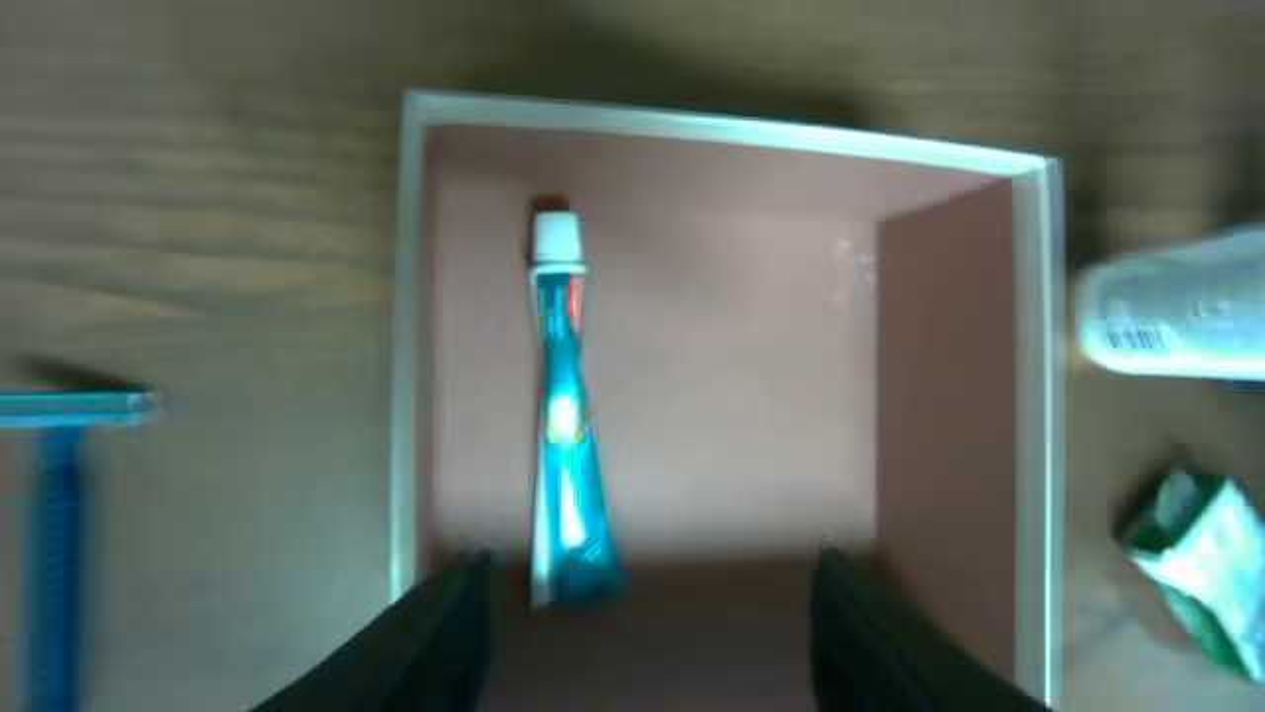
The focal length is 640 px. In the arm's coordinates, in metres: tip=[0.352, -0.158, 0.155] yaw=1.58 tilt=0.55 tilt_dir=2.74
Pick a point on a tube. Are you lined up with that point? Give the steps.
Tube: at (560, 455)
Where the gripper would land: (533, 459)
Error right in the picture ≈ 0.010 m
Error up in the picture ≈ 0.003 m
Picture right, in the arm's axes = (cos(yaw), sin(yaw)) = (cos(1.58), sin(1.58)) = (-0.009, 1.000)
Picture up, in the arm's axes = (-sin(yaw), cos(yaw)) = (-1.000, -0.009)
Move = error right × picture right + error up × picture up = 0.010 × (-0.009, 1.000) + 0.003 × (-1.000, -0.009) = (-0.003, 0.010) m
Target = tip + move = (0.352, -0.158) + (-0.003, 0.010) = (0.349, -0.148) m
Distance to move = √((-0.003)² + 0.010²) = 0.010 m
Lined up (within 0.02 m)? 0.010 < 0.02, so yes
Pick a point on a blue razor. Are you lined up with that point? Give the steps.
Blue razor: at (58, 493)
Where the gripper would land: (533, 459)
Error right in the picture ≈ -0.162 m
Error up in the picture ≈ -0.010 m
Picture right, in the arm's axes = (cos(yaw), sin(yaw)) = (cos(1.58), sin(1.58)) = (-0.009, 1.000)
Picture up, in the arm's axes = (-sin(yaw), cos(yaw)) = (-1.000, -0.009)
Move = error right × picture right + error up × picture up = -0.162 × (-0.009, 1.000) + (-0.010) × (-1.000, -0.009) = (0.011, -0.162) m
Target = tip + move = (0.352, -0.158) + (0.011, -0.162) = (0.363, -0.320) m
Distance to move = √(0.011² + (-0.162)²) = 0.162 m
Lined up (within 0.02 m)? 0.162 ≥ 0.02, so no
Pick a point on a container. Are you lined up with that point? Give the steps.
Container: at (732, 129)
Where the gripper would land: (533, 459)
Error right in the picture ≈ 0.046 m
Error up in the picture ≈ 0.104 m
Picture right, in the arm's axes = (cos(yaw), sin(yaw)) = (cos(1.58), sin(1.58)) = (-0.009, 1.000)
Picture up, in the arm's axes = (-sin(yaw), cos(yaw)) = (-1.000, -0.009)
Move = error right × picture right + error up × picture up = 0.046 × (-0.009, 1.000) + 0.104 × (-1.000, -0.009) = (-0.104, 0.045) m
Target = tip + move = (0.352, -0.158) + (-0.104, 0.045) = (0.248, -0.113) m
Distance to move = √((-0.104)² + 0.045²) = 0.113 m
Lined up (within 0.02 m)? 0.113 ≥ 0.02, so no
